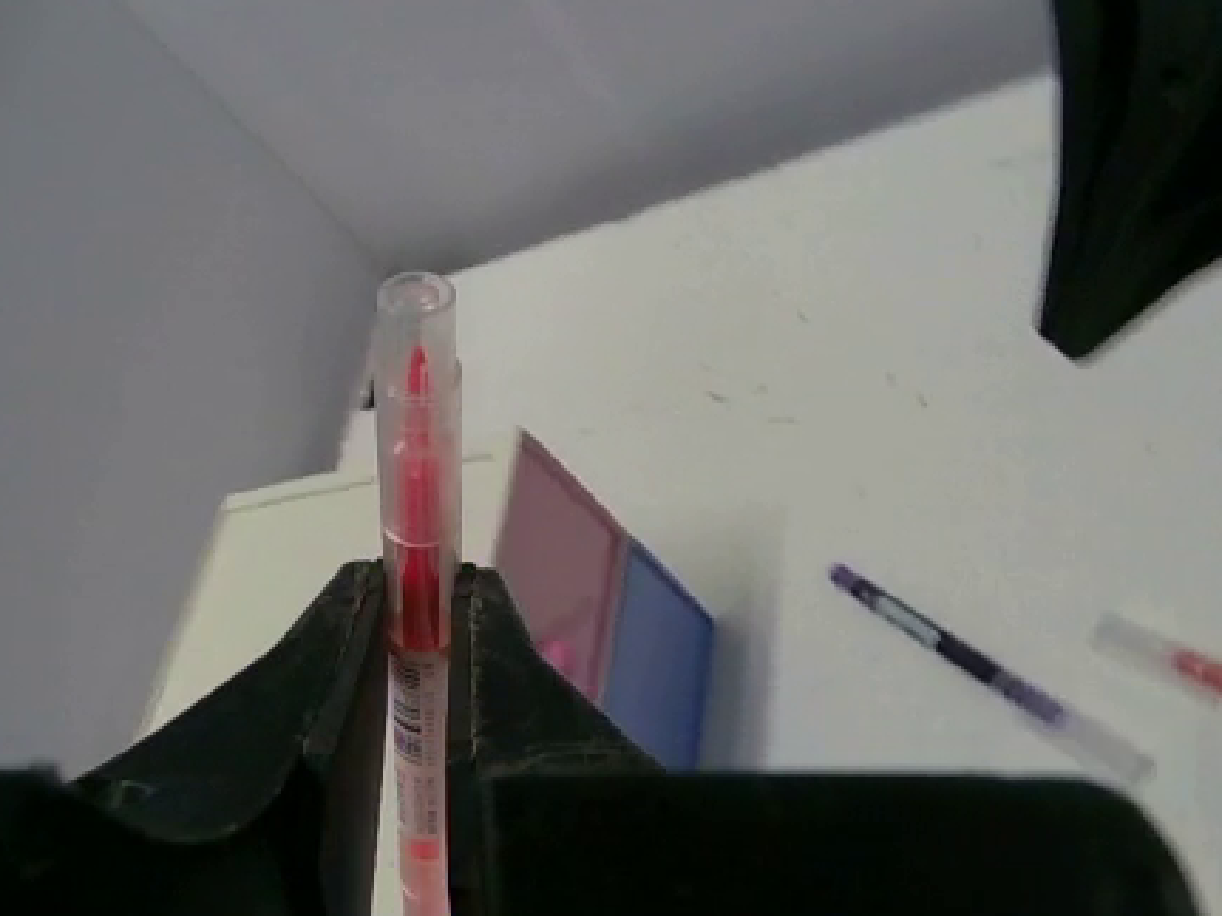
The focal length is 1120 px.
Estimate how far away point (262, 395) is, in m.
0.764
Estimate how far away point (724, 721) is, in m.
0.481
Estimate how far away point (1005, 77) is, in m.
0.618
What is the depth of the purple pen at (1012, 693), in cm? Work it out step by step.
Actual size: about 13.9 cm
Edges: (831, 580), (1144, 775)
Size in pixels = sqrt((1144 - 831)^2 + (775 - 580)^2) = 369 px
Depth = focal length * actual size / size in pixels = 1120 * 13.9 / 369 = 42.2 cm
